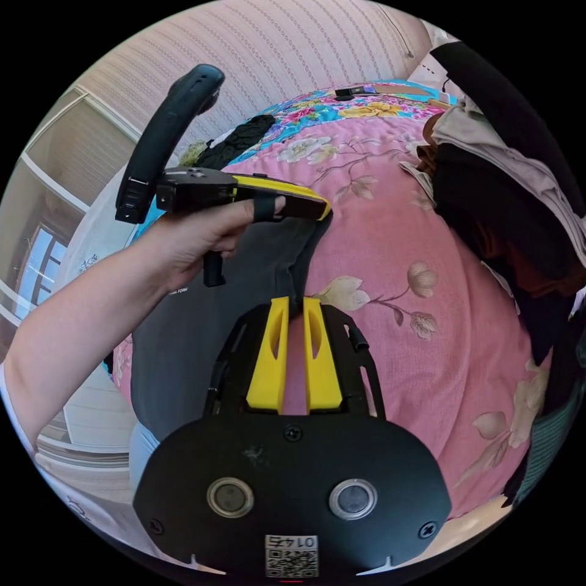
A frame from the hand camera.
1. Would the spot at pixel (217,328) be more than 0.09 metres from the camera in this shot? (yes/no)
Yes
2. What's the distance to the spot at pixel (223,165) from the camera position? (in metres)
0.451
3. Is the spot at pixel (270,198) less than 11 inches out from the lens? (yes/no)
Yes
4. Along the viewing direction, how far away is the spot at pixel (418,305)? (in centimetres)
12.0
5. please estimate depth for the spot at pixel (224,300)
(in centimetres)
22.6
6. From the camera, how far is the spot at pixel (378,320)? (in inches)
5.1
